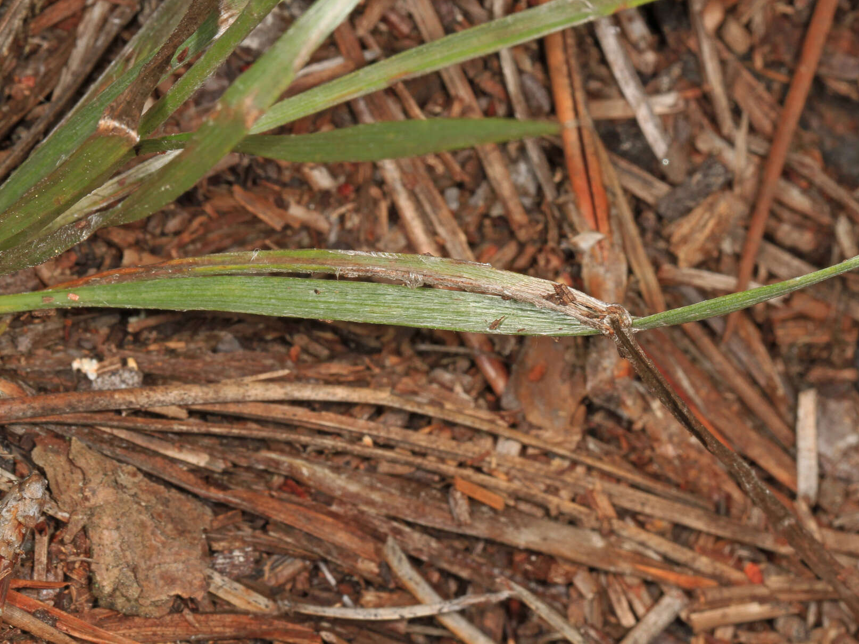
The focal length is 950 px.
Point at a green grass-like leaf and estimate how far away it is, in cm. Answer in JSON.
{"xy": [373, 141], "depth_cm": 10.5}
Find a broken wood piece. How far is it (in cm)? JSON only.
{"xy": [396, 610], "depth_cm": 10.8}
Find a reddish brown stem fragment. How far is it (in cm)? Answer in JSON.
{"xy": [792, 114], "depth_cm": 13.0}
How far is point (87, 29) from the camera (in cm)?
11.2
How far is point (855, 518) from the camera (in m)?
0.129
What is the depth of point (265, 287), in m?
0.093
